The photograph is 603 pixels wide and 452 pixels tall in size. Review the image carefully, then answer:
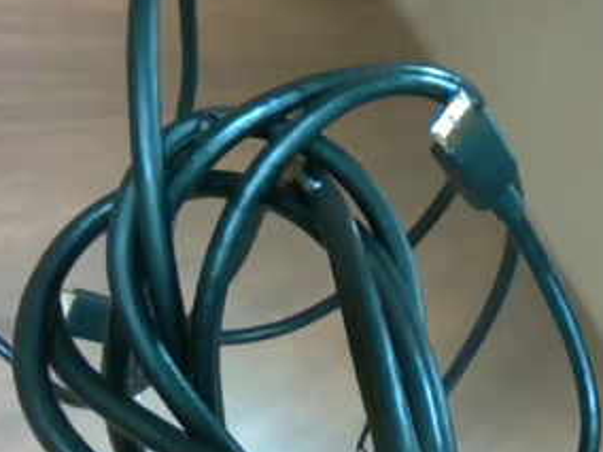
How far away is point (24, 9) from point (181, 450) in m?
0.466

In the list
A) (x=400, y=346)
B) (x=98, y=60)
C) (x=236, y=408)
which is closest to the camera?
(x=400, y=346)

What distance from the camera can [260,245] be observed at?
540 mm

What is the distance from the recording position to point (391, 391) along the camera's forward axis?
9.5 centimetres

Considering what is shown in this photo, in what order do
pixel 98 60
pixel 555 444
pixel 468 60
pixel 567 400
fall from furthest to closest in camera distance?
pixel 468 60 → pixel 567 400 → pixel 555 444 → pixel 98 60

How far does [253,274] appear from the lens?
52.3cm

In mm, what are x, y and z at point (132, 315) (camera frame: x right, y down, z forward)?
(-27, 15, 119)

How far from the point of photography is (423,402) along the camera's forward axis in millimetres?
96

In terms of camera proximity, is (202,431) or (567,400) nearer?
(202,431)

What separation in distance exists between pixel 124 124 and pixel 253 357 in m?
0.187

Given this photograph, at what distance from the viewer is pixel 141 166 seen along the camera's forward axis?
0.128m

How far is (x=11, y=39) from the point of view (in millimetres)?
497

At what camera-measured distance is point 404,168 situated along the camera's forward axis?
28.56 inches

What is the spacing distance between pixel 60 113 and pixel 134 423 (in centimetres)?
40.5

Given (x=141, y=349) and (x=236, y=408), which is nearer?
(x=141, y=349)

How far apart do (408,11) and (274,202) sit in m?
0.826

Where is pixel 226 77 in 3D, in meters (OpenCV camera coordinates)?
(-0.060, -0.124, 0.612)

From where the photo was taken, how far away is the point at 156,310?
0.121m

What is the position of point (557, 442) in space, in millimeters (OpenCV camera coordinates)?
(260, 222, 658)

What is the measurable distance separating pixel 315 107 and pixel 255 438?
359mm

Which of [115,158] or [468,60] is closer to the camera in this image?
[115,158]

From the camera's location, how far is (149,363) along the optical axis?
0.119 metres

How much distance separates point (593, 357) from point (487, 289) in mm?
204
